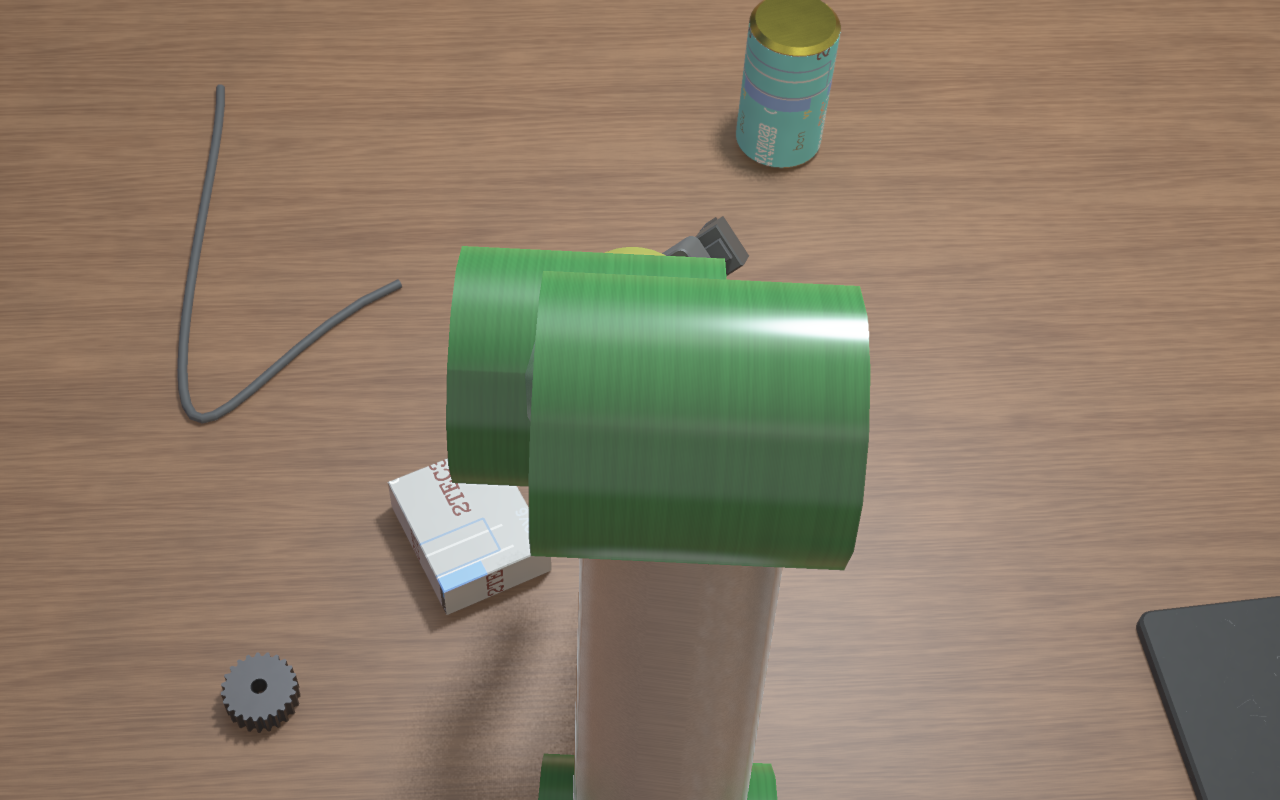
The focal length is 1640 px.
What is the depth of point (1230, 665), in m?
1.012
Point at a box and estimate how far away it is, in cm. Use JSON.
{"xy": [465, 535], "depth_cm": 102.4}
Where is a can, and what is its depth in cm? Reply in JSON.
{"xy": [786, 81], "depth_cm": 118.3}
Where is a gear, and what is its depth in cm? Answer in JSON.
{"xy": [266, 702], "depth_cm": 96.8}
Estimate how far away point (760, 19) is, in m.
1.177
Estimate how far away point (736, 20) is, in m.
1.357
